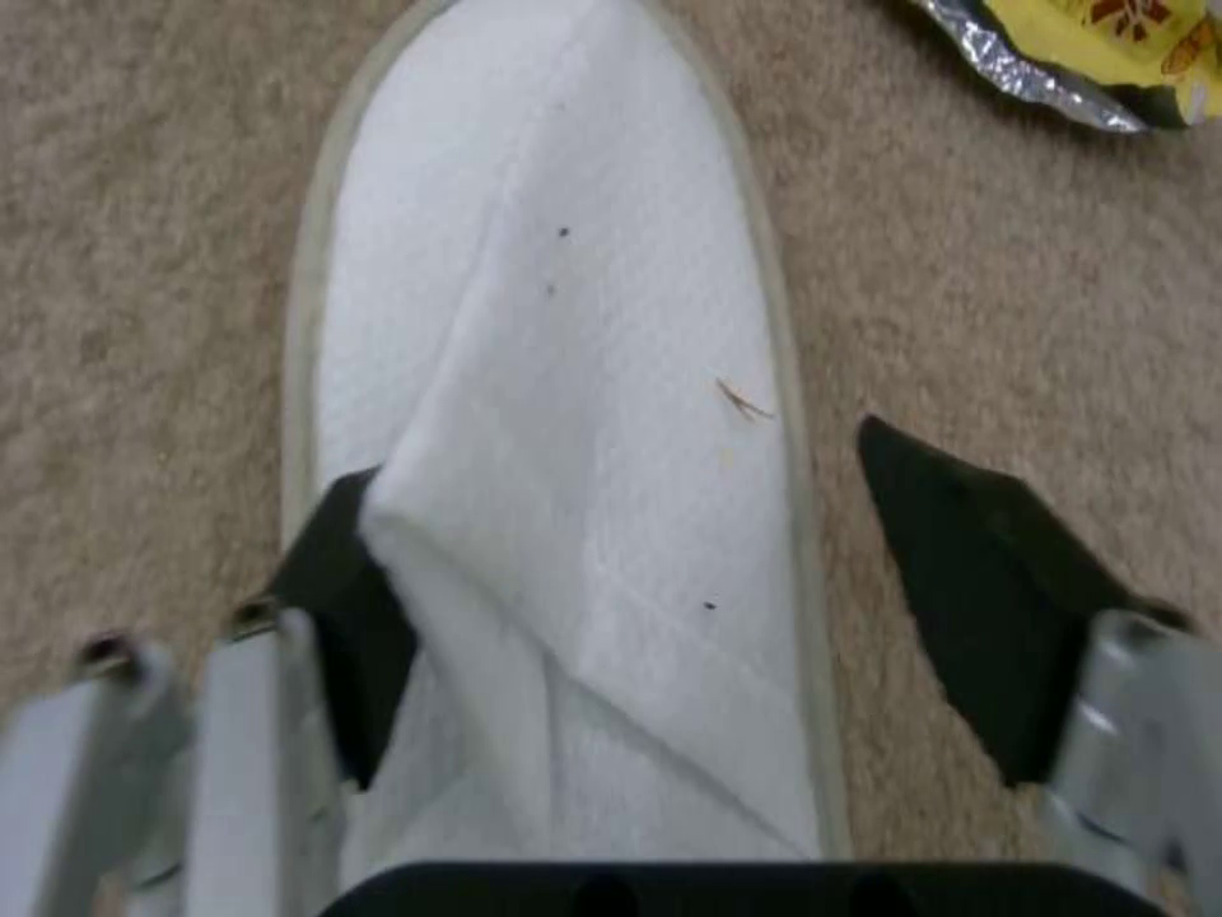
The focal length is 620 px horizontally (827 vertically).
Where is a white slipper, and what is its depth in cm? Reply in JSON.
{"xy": [579, 322], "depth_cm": 11.3}
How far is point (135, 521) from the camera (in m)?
0.129
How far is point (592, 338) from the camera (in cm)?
11.4
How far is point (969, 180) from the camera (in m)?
0.175
